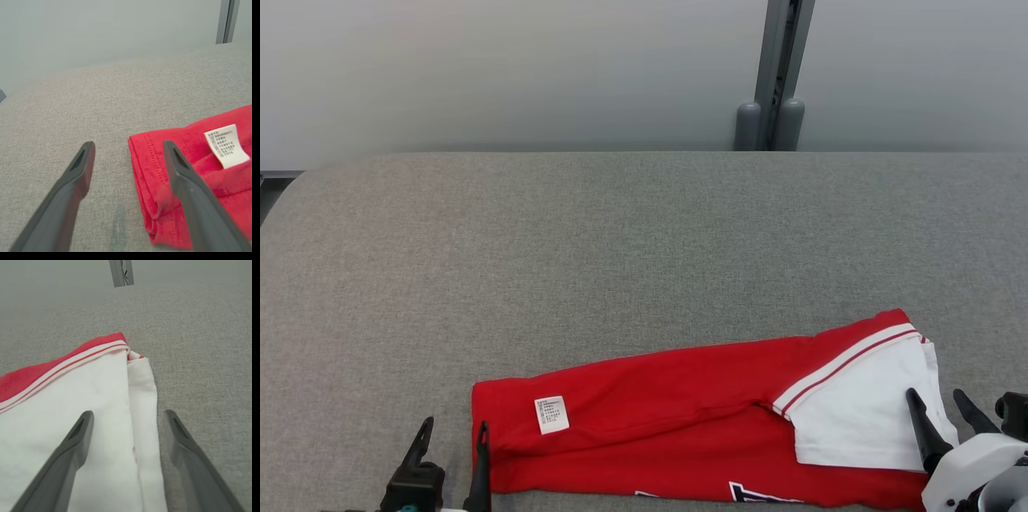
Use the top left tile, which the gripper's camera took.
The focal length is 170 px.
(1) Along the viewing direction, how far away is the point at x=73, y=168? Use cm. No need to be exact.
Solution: ~8 centimetres
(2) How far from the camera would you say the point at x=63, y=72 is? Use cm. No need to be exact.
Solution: ~43 centimetres
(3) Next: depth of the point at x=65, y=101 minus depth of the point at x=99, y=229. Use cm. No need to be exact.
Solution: ~16 centimetres
